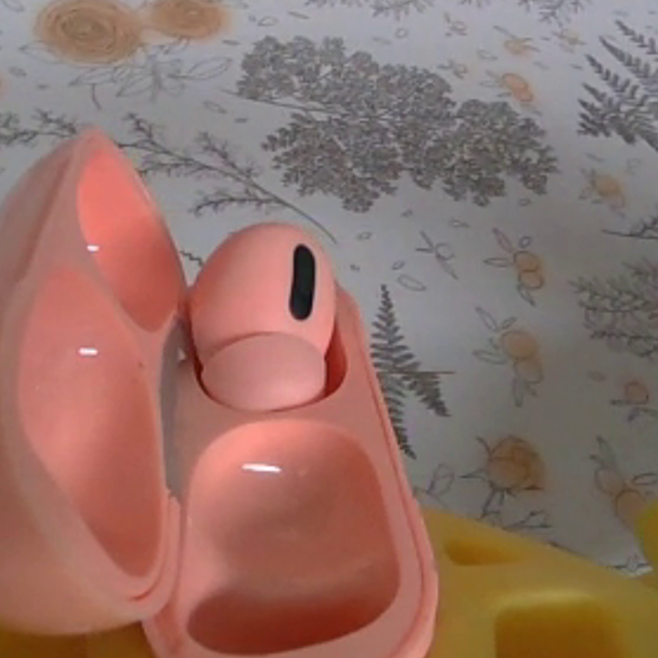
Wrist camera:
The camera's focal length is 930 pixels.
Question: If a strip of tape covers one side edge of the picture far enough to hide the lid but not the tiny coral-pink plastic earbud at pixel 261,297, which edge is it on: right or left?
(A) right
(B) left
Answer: B

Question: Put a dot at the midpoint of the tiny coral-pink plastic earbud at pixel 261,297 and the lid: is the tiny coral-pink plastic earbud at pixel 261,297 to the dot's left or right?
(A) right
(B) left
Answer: A

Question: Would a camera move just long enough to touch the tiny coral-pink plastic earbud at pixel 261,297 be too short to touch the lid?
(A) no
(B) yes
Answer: A

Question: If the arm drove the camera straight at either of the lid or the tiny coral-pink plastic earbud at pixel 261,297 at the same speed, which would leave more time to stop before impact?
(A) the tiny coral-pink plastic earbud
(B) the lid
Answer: A

